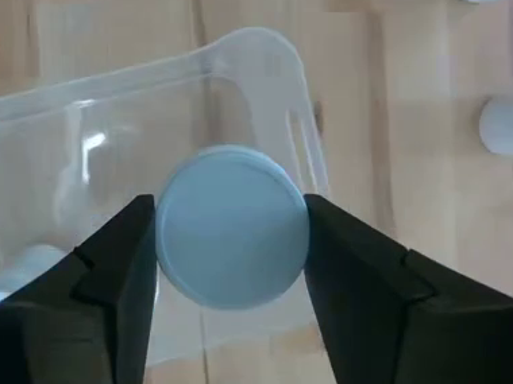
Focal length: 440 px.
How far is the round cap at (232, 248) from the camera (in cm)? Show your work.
Actual size ≈ 3.7 cm
Edge pixels: (232, 146), (232, 309)
Size in the image = 309 - 146 = 163 px
Depth = focal length × actual size / size in the image = 440 × 3.7 / 163 = 10.0 cm
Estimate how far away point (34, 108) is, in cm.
27.2
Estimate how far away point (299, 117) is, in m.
0.29
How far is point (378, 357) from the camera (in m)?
0.07
